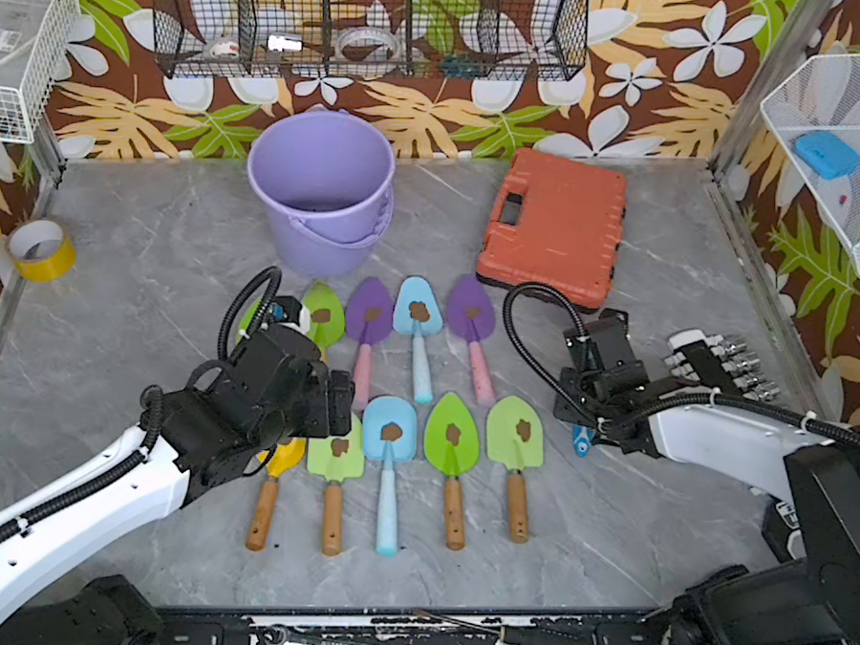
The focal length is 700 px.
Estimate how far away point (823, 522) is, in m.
0.462
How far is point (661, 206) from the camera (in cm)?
117.1
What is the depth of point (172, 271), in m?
1.093
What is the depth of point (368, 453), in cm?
89.9
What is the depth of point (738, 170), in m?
1.229
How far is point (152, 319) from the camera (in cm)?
103.1
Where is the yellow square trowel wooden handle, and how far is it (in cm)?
(290, 454), 90.3 cm
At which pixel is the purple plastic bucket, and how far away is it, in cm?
(332, 179), 111.2 cm
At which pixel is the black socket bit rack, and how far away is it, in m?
(720, 362), 0.970 m
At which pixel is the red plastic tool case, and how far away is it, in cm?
(555, 226), 106.5 cm
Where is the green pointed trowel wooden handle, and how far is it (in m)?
(451, 438), 0.914 m
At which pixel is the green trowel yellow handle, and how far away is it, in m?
(326, 329), 1.017 m
